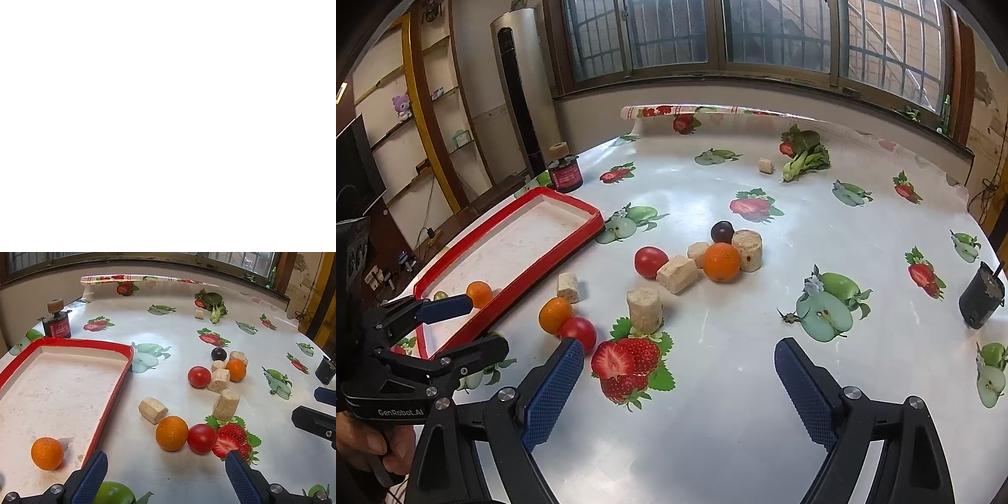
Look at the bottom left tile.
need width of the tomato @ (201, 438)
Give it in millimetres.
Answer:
That'd be about 31 millimetres.
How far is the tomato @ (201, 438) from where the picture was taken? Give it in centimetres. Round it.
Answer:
About 17 centimetres from the camera.
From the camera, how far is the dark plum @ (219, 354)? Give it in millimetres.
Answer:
That's 297 millimetres.
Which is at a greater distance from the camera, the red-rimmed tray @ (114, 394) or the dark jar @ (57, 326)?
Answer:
It's the dark jar.
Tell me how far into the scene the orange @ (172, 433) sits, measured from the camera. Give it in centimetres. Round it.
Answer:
17 centimetres.
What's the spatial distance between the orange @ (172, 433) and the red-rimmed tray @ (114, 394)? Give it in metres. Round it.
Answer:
About 0.08 metres apart.
